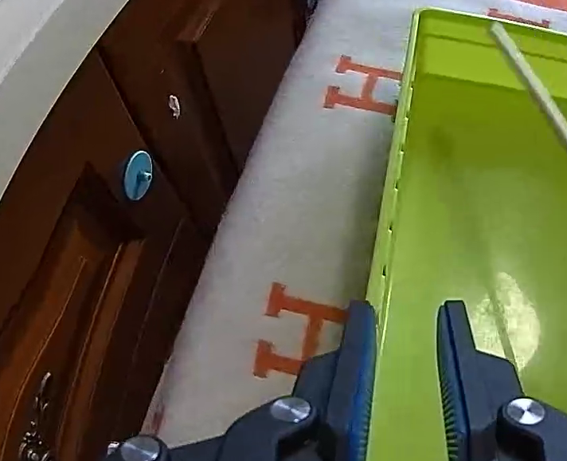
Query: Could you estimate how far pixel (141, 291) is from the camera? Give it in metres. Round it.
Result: 0.39 m, roughly.
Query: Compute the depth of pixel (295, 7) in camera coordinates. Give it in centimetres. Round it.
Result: It's roughly 59 cm from the lens.
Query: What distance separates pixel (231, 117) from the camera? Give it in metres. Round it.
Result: Roughly 0.50 m.
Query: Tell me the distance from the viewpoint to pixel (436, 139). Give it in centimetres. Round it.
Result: Pixel (436, 139) sits about 25 cm away.
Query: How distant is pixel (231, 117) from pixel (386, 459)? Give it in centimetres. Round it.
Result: 39 cm or so.
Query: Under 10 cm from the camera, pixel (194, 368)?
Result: No
